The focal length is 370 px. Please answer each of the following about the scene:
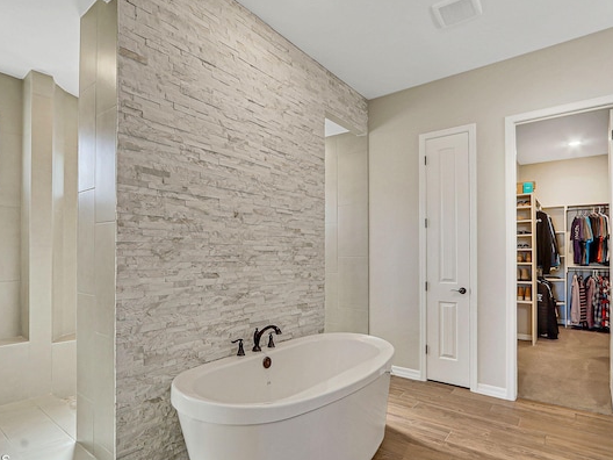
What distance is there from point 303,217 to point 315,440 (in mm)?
1755

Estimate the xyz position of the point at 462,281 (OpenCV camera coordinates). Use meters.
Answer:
(1.45, 0.48, 3.42)

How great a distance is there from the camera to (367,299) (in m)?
4.01

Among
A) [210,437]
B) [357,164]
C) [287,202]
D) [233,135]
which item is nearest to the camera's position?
[210,437]

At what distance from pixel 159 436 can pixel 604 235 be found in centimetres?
693

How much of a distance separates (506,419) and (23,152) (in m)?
4.48

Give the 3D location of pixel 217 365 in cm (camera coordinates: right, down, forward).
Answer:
(-53, 80, 216)

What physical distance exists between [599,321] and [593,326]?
13cm

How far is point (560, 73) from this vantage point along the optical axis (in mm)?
3054

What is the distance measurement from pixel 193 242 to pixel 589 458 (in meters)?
2.74

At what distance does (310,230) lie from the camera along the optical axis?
3.16 metres

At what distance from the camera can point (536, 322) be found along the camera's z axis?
552 cm

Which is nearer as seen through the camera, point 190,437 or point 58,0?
point 190,437

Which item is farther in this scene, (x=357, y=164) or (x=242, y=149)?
(x=357, y=164)

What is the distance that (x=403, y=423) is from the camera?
2695 mm

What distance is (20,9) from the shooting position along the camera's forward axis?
2.28 m

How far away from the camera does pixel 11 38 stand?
2567mm

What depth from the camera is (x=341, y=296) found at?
4.32 m

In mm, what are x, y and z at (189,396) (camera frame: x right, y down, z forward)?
(-538, 766, 1664)

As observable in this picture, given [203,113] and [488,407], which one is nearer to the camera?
[203,113]

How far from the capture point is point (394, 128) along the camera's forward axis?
3921 millimetres

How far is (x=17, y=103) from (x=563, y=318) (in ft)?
26.6

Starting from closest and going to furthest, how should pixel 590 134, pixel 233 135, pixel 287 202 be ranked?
pixel 233 135, pixel 287 202, pixel 590 134
